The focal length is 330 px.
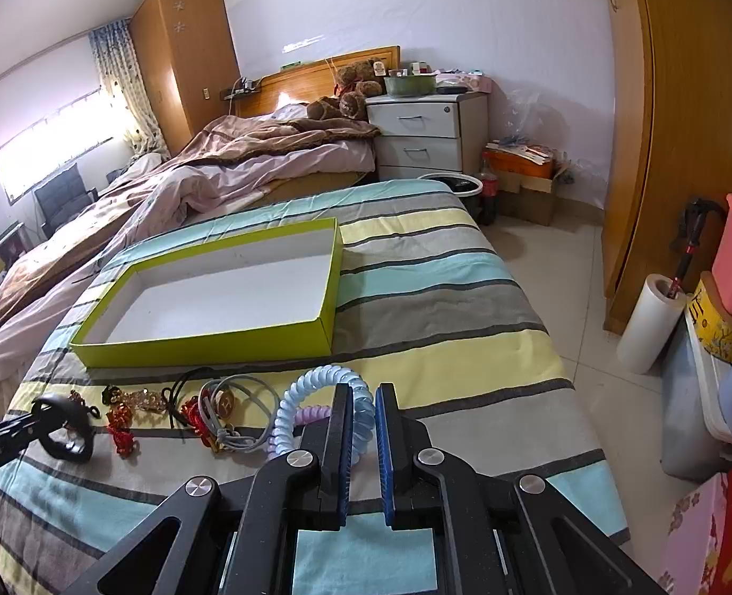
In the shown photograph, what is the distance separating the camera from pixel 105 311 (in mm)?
287

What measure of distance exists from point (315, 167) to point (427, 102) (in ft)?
1.577

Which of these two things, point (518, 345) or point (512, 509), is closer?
point (512, 509)

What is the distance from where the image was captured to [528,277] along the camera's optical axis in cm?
103.7

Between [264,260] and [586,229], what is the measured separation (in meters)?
1.469

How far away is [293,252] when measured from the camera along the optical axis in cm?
32.5

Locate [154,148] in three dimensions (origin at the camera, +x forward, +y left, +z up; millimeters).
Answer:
(2198, 1835, 1327)

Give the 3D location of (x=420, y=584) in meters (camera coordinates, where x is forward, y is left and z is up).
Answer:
(0.099, -0.025, -0.123)

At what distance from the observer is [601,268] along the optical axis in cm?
101.7

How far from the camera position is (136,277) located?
342 mm

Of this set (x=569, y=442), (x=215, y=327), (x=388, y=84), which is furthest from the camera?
(x=388, y=84)

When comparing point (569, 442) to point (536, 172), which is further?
point (536, 172)

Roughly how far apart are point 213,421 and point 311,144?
46.45 inches

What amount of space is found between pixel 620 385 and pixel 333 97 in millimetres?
1618

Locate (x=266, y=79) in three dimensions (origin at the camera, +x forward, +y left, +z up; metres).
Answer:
(1.846, 0.688, 1.540)

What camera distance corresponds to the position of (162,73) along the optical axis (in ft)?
5.589

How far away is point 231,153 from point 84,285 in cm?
69.3

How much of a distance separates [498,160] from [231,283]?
129.1cm

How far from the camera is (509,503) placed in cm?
6.1

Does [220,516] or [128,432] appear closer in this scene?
[220,516]

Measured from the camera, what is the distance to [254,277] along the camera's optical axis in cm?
31.1

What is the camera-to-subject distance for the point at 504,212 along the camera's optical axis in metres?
1.358

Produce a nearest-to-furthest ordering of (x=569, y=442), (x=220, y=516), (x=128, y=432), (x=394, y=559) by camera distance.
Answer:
(x=220, y=516) < (x=394, y=559) < (x=569, y=442) < (x=128, y=432)
